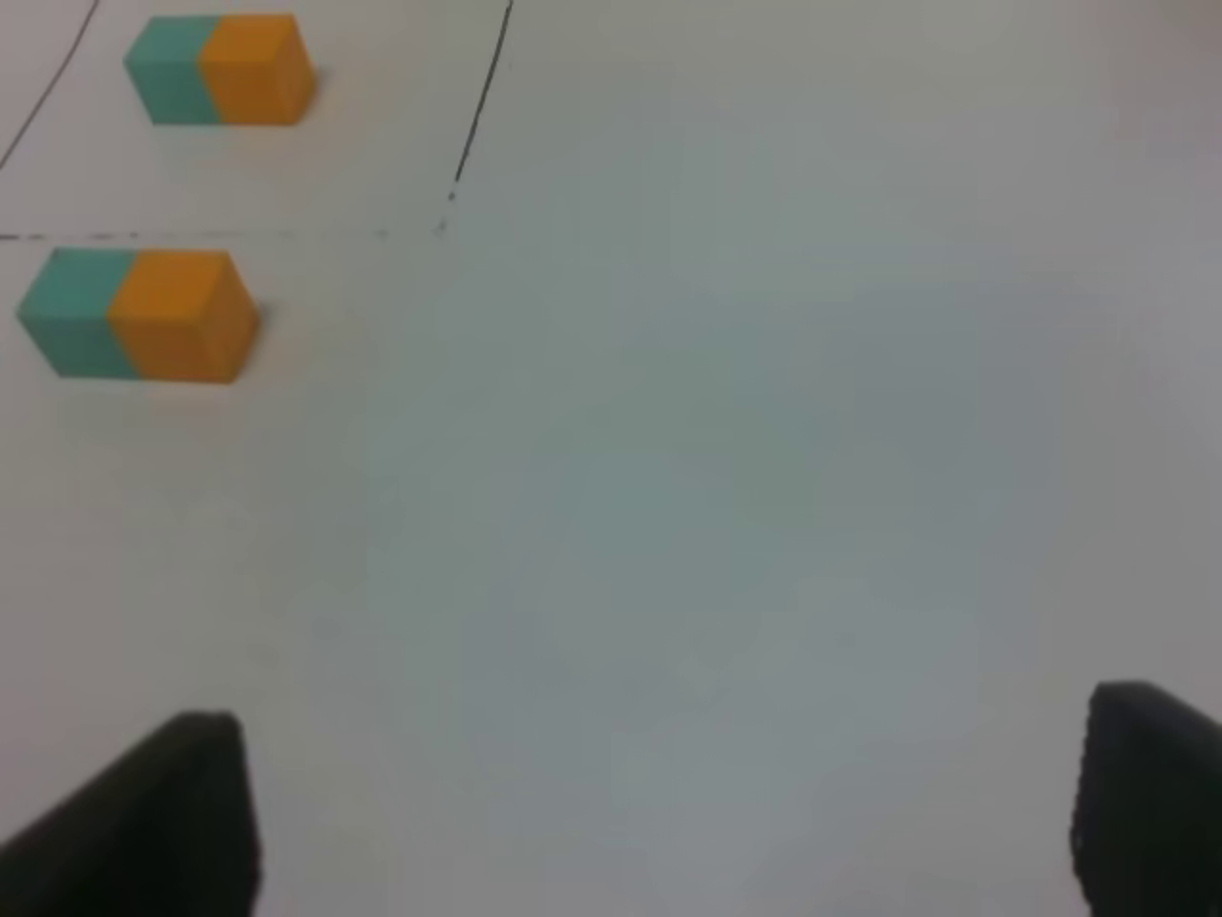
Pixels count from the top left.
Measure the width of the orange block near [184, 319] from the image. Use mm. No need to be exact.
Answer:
60
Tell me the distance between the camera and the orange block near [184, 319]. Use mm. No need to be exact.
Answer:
461
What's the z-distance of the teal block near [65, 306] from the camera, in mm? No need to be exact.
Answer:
474
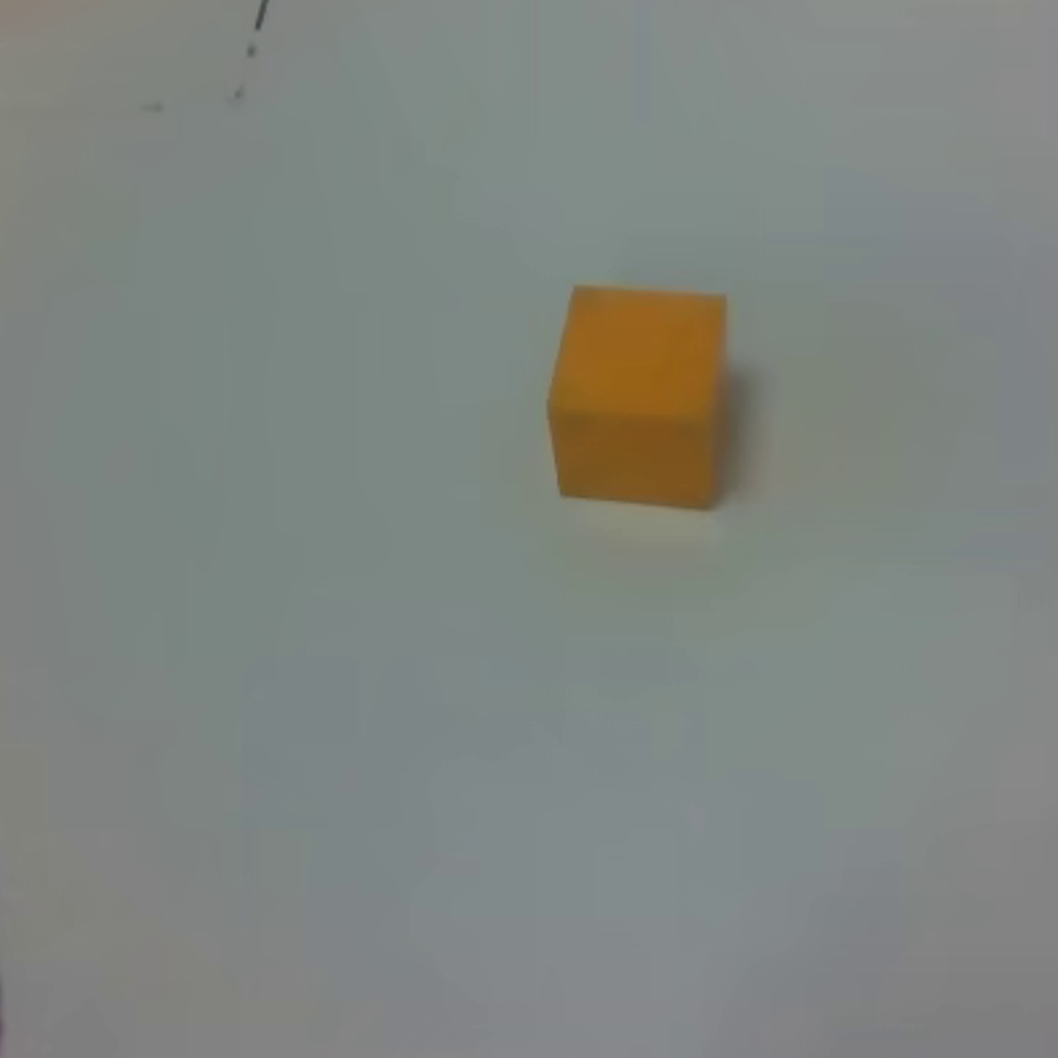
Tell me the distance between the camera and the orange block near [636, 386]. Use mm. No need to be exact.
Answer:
396
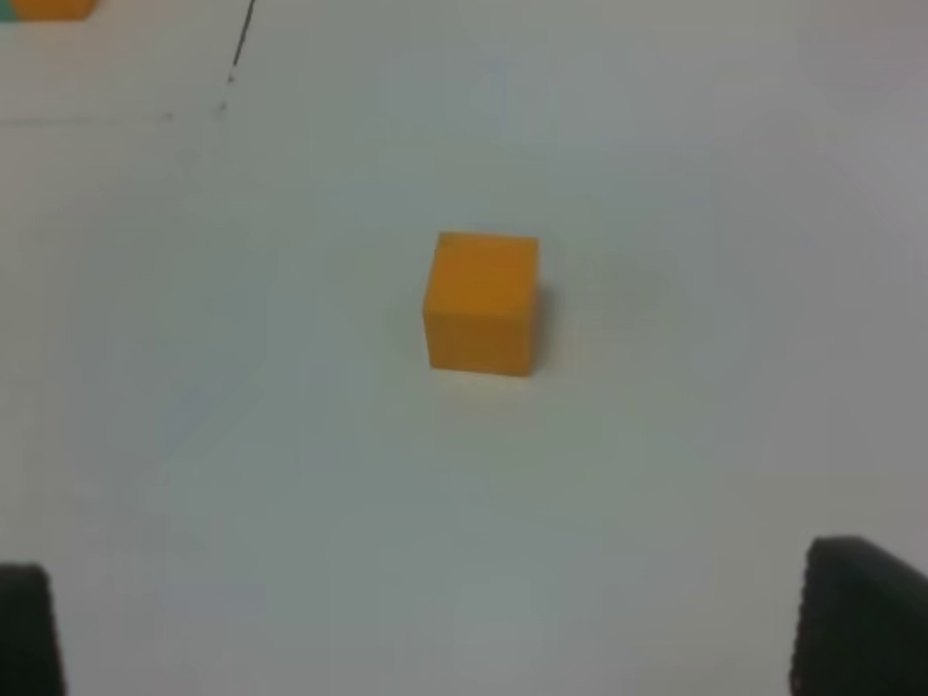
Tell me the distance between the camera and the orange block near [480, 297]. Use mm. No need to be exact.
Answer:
396
